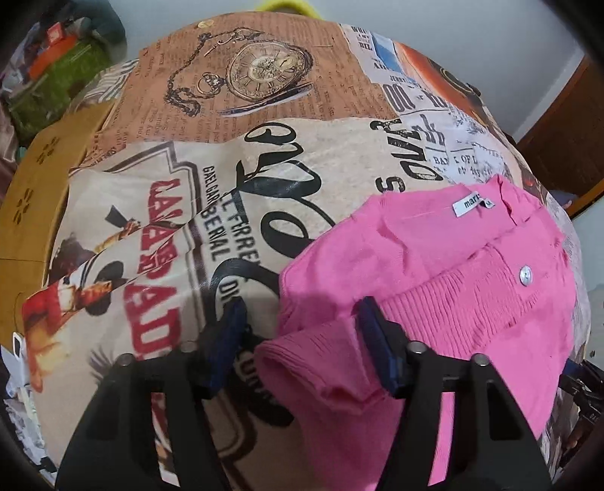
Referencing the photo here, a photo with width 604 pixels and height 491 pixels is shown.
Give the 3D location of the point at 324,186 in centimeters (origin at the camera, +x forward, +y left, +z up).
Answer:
(16.9, -1.7, 4.3)

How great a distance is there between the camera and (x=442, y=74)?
13.20 inches

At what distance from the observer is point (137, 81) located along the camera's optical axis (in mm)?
239

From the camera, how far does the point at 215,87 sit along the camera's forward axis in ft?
0.856

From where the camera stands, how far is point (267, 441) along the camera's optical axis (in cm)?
8.8

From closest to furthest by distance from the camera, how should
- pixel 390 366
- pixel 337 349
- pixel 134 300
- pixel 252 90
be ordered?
pixel 390 366 → pixel 337 349 → pixel 134 300 → pixel 252 90

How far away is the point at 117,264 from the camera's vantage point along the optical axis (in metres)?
0.143

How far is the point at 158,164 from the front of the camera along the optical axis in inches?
8.54

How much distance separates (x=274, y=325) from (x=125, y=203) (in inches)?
8.13

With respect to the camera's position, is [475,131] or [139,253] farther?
[475,131]

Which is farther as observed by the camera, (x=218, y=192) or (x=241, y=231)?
(x=218, y=192)

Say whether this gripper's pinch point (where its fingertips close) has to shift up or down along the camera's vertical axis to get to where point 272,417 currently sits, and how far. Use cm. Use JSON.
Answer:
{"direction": "down", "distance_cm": 5.5}

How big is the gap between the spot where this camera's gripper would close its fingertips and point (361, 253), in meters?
0.045

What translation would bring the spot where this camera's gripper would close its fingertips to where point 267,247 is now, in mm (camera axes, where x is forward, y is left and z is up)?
(22, 23, 33)

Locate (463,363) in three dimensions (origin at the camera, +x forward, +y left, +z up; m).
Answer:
(0.064, -0.062, -0.046)

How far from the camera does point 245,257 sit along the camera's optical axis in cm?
14.8

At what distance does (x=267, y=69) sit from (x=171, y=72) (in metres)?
0.160

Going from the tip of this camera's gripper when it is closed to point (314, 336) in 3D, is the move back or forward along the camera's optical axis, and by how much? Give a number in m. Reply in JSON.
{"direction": "back", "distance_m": 0.031}

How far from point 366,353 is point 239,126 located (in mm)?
274

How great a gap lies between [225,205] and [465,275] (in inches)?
6.95

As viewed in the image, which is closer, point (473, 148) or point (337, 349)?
point (337, 349)

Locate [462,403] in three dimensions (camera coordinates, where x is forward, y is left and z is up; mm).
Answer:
(53, -57, -57)

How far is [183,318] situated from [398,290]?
0.125 m

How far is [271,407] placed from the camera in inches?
3.83

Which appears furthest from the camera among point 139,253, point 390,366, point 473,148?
point 473,148

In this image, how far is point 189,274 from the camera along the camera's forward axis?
0.135 m

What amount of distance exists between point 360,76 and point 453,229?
10.44 inches
